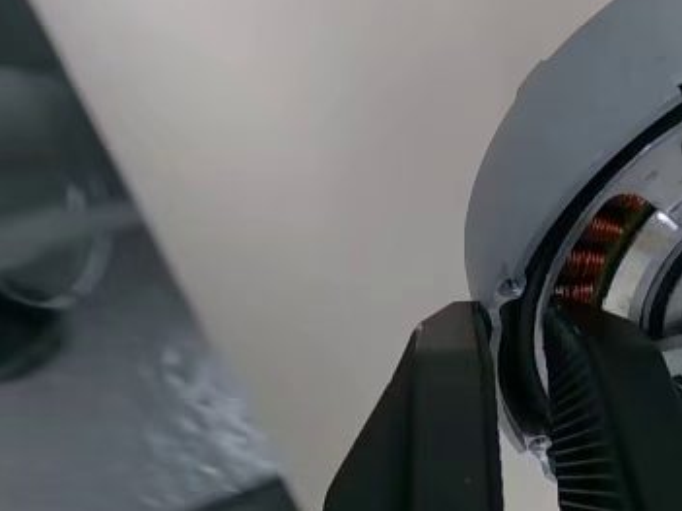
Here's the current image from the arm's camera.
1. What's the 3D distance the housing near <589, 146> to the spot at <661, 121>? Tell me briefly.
Somewhere around 0.8cm.
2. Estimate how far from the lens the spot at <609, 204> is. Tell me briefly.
Approximately 8.6cm.
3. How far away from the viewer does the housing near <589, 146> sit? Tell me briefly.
Around 8.0cm.
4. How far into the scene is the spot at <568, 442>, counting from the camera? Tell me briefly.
Around 7.8cm.
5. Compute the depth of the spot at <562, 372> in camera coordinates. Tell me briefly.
7.9cm from the camera.
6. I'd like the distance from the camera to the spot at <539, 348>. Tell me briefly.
9.3cm from the camera.
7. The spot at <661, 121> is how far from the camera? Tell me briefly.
7.5cm.
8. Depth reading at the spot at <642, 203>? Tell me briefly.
That's 8.6cm.
